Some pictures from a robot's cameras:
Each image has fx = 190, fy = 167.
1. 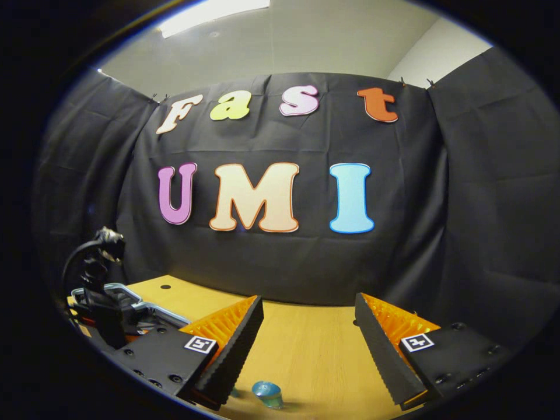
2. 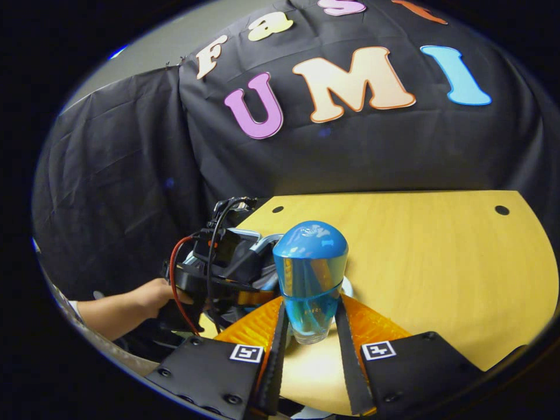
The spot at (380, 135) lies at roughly 54.3 cm from the camera.
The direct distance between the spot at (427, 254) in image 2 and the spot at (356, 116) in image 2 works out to 55.3 cm.
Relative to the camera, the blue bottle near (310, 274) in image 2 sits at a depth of 9.2 cm.
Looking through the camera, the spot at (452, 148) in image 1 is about 56.4 cm away.
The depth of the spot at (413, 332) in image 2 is 20.0 cm.
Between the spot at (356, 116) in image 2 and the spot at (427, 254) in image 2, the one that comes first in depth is the spot at (427, 254) in image 2.
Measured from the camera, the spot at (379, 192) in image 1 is 69.8 cm away.
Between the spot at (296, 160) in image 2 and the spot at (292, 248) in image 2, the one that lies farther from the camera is the spot at (296, 160) in image 2.
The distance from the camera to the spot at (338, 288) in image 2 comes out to 10.4 cm.
